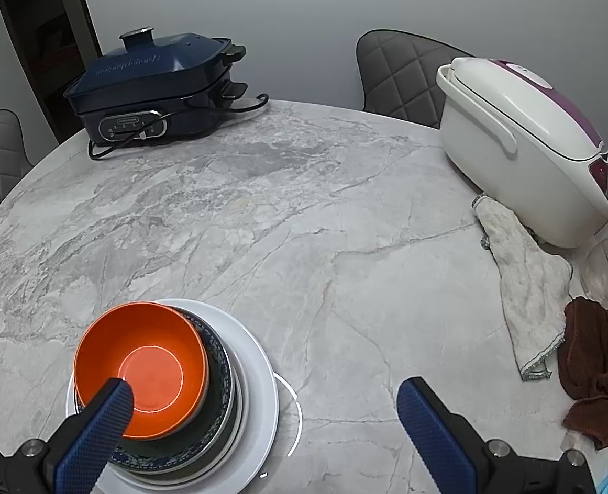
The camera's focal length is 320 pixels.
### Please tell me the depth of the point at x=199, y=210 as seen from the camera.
~0.435m

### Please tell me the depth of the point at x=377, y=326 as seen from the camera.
~0.330m

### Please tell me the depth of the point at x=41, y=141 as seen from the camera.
~1.561m

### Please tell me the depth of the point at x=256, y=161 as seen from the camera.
~0.506m

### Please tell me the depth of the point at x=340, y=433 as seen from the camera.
~0.258m

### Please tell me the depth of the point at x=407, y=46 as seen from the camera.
~0.758m

